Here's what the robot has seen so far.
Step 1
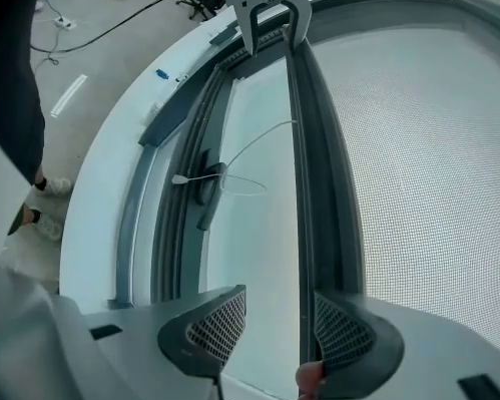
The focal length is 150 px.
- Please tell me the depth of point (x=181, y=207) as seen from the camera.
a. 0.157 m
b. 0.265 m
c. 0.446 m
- b.
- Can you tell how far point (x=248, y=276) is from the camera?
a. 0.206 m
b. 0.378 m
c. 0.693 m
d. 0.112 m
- a.
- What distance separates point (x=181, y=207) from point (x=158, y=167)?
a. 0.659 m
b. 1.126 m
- a.
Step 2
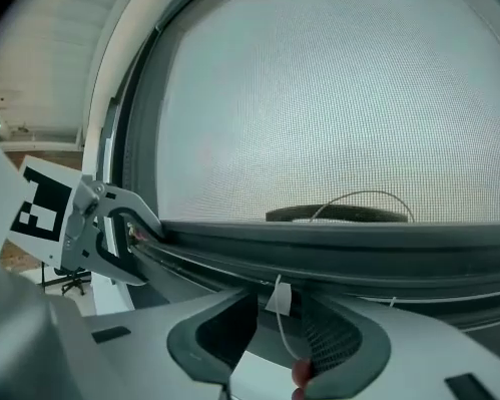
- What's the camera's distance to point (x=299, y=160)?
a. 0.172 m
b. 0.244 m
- a.
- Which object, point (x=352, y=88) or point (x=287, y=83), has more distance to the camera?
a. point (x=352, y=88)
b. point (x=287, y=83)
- b.
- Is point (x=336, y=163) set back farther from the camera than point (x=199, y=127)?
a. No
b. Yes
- a.
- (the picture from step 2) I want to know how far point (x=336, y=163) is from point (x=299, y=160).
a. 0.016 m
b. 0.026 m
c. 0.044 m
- c.
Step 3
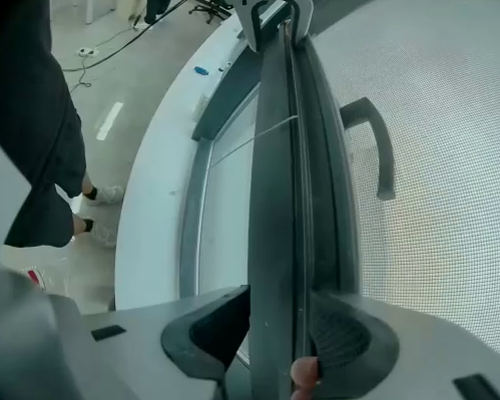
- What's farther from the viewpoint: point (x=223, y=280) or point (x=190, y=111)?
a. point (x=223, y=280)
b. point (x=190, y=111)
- b.
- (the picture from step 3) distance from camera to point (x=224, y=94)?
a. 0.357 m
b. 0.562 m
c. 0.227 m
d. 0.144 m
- b.
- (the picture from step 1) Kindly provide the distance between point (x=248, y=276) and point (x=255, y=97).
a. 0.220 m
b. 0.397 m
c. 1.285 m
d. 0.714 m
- b.
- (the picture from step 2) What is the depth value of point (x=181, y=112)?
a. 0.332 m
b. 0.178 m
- a.
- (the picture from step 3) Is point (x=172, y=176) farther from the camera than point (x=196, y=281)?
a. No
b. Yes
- b.
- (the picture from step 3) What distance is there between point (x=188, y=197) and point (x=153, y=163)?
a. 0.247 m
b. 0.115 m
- a.
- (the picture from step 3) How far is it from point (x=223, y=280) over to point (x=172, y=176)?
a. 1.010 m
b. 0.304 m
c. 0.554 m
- c.
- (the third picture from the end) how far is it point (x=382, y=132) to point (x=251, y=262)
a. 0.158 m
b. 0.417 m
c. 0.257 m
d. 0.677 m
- c.
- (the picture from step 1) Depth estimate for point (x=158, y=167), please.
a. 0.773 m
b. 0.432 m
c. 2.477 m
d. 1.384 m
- a.
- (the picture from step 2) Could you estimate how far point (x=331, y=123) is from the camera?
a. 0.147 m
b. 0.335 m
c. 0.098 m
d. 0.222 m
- a.
